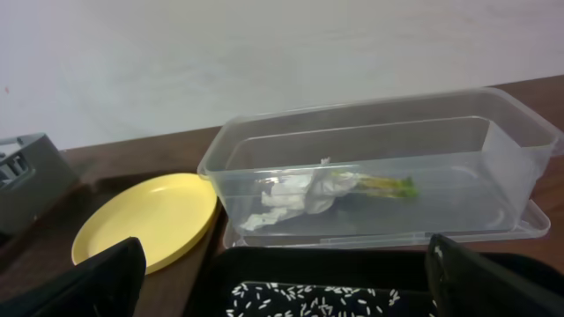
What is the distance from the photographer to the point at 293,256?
0.26m

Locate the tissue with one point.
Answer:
[295, 195]

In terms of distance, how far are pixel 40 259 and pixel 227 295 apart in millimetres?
281

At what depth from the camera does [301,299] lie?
10.08 inches

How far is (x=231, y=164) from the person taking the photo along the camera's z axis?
13.45 inches

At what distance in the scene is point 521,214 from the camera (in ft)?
0.86

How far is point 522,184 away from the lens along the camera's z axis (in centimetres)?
24.5

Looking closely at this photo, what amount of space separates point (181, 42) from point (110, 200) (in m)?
0.33

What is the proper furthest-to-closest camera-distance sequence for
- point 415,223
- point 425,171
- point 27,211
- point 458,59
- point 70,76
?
1. point 70,76
2. point 458,59
3. point 27,211
4. point 415,223
5. point 425,171

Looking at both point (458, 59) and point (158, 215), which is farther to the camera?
point (458, 59)

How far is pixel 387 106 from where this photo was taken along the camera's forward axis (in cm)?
34.4

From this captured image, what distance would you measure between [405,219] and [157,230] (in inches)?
11.85

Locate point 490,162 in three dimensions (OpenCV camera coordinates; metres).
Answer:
(0.177, 0.004, 0.238)

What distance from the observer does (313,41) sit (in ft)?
1.75

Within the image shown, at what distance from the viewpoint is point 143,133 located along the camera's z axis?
2.207 ft

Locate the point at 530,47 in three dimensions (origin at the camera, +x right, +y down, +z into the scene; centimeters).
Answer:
(44.6, -19.6, 50.4)

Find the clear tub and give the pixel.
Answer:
(520, 151)

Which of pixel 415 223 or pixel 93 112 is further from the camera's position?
pixel 93 112

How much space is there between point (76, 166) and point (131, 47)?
28.6 centimetres
